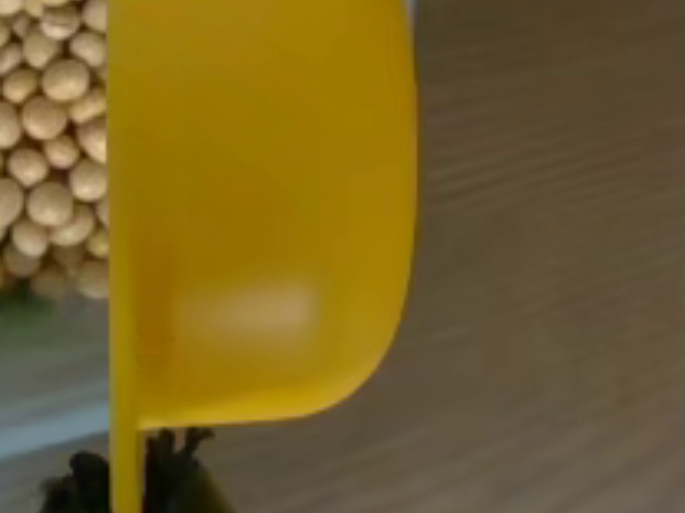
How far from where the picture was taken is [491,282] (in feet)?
0.968

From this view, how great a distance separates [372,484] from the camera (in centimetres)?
30.5

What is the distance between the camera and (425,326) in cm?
28.9

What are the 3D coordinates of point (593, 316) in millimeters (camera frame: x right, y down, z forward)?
(66, 15, 319)

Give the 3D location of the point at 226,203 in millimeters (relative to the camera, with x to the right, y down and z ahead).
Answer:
(-11, -5, 97)

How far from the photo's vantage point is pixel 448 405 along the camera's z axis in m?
0.306

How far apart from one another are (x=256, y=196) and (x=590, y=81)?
20.1cm

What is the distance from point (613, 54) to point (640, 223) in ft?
0.170

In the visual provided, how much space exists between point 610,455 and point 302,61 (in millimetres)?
272

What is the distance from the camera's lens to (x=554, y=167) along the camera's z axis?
0.947 feet

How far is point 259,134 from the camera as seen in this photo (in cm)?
9.7

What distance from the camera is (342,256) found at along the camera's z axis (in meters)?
0.102

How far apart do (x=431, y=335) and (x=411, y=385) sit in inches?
0.58

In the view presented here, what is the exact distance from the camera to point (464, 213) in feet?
0.921

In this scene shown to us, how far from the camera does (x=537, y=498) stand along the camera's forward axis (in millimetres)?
340

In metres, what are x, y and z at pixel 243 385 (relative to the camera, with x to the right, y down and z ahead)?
(-0.009, 0.012, 0.100)
